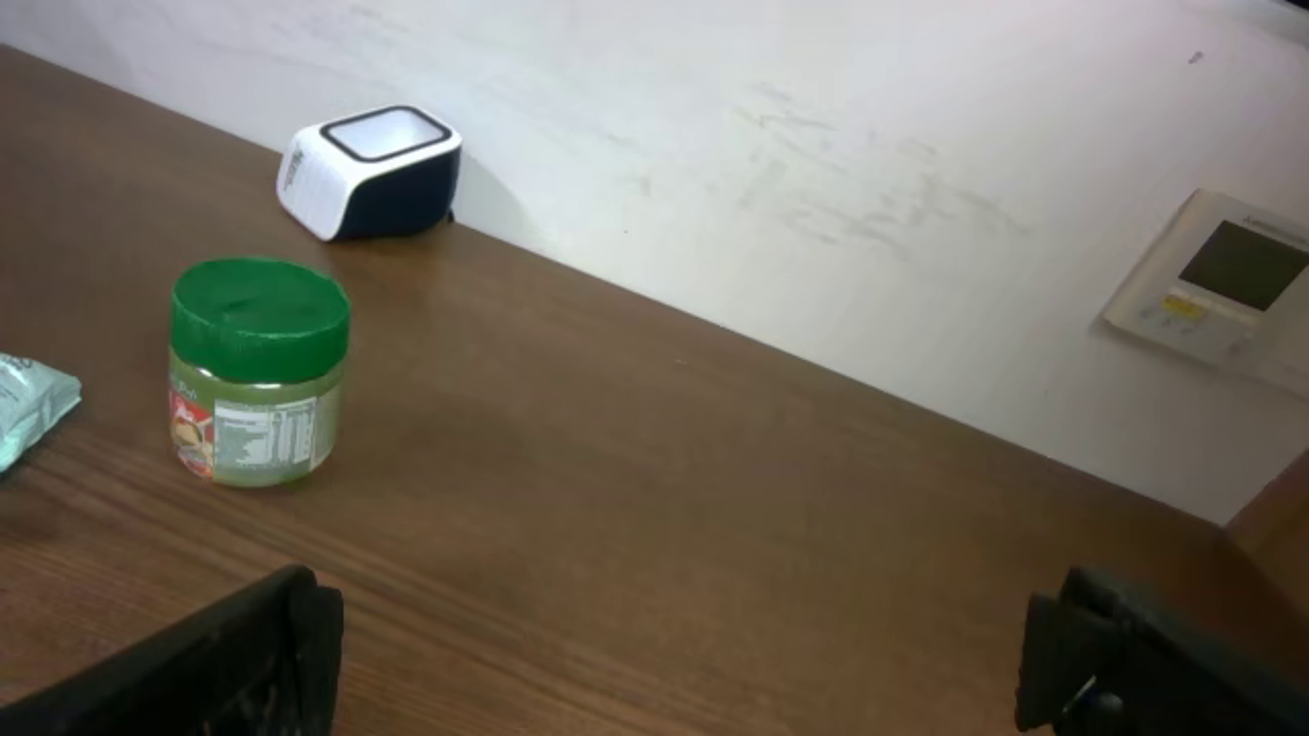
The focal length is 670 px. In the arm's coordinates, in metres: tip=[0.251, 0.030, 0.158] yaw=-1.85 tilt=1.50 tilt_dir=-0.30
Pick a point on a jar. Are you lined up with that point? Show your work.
Jar: pixel (260, 309)
Spot straight below the gripper: below the image
Gap right in the image ≈ -0.140 m
Gap up in the image ≈ 0.176 m
Image right, in the arm's axes = (cos(yaw), sin(yaw)) = (cos(-1.85), sin(-1.85)) = (-0.276, -0.961)
Image up, in the arm's axes = (-sin(yaw), cos(yaw)) = (0.961, -0.276)
Move = gap right × image right + gap up × image up = -0.140 × (-0.276, -0.961) + 0.176 × (0.961, -0.276) = (0.208, 0.086) m
Target = tip + move = (0.251, 0.030) + (0.208, 0.086) = (0.459, 0.116) m
Distance to move = √(0.208² + 0.086²) = 0.225 m
Lined up (within 0.02 m)? 0.225 ≥ 0.02, so no
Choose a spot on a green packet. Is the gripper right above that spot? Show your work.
Green packet: pixel (37, 389)
Spot straight below the gripper: below the image
Gap right in the image ≈ -0.217 m
Gap up in the image ≈ 0.161 m
Image right, in the arm's axes = (cos(yaw), sin(yaw)) = (cos(-1.85), sin(-1.85)) = (-0.276, -0.961)
Image up, in the arm's axes = (-sin(yaw), cos(yaw)) = (0.961, -0.276)
Move = gap right × image right + gap up × image up = -0.217 × (-0.276, -0.961) + 0.161 × (0.961, -0.276) = (0.215, 0.164) m
Target = tip + move = (0.251, 0.030) + (0.215, 0.164) = (0.466, 0.194) m
Distance to move = √(0.215² + 0.164²) = 0.270 m
Lined up (within 0.02 m)? 0.270 ≥ 0.02, so no
